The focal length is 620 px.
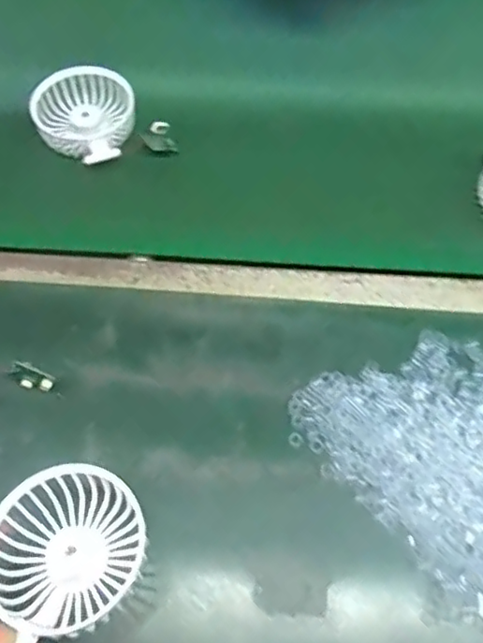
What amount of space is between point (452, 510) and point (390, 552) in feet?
0.155

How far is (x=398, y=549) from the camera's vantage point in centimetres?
39.8

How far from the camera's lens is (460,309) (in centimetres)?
48.4

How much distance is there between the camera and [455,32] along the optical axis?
732 millimetres

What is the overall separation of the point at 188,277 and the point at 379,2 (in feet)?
1.436

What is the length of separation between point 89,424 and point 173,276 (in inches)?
5.31

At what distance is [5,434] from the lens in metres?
0.426

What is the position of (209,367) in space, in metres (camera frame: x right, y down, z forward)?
(-0.024, 0.034, 0.455)

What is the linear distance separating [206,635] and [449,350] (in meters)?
0.257

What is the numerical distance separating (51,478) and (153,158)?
1.008 ft

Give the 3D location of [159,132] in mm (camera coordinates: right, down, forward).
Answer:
(-74, -168, 551)

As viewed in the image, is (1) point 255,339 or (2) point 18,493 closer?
(2) point 18,493

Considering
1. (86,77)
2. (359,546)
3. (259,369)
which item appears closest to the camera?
(359,546)

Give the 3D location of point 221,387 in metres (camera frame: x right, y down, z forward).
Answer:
(-0.015, 0.048, 0.449)

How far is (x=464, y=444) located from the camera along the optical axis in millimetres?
418

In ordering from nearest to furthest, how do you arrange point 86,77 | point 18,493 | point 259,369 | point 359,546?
point 18,493 < point 359,546 < point 259,369 < point 86,77

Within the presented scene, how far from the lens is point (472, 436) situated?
42.3 centimetres

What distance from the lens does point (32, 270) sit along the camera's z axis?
491 mm

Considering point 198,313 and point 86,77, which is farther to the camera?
point 86,77

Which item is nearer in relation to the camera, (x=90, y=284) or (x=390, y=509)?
(x=390, y=509)

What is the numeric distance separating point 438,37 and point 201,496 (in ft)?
1.982

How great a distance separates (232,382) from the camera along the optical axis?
0.451 meters

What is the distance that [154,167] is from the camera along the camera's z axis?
0.554 meters
